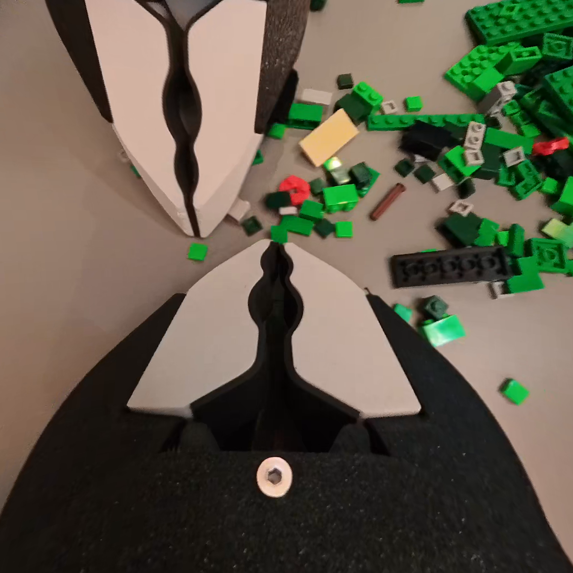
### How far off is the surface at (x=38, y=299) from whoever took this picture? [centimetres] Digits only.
14.1

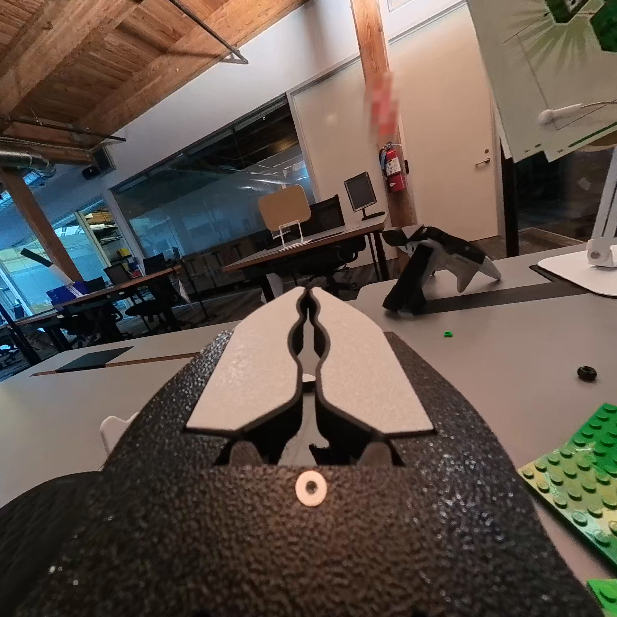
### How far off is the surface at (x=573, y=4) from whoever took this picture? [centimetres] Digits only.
21.8

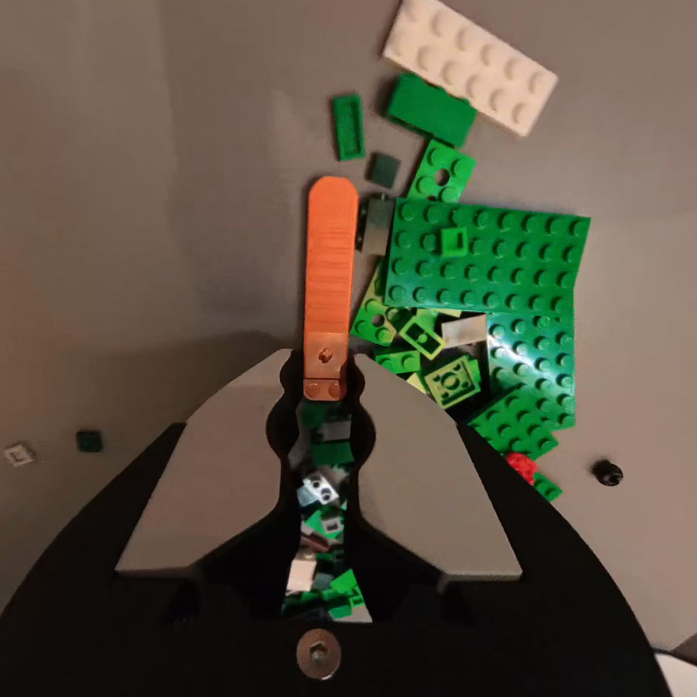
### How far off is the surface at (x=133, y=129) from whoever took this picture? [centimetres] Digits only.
11.6

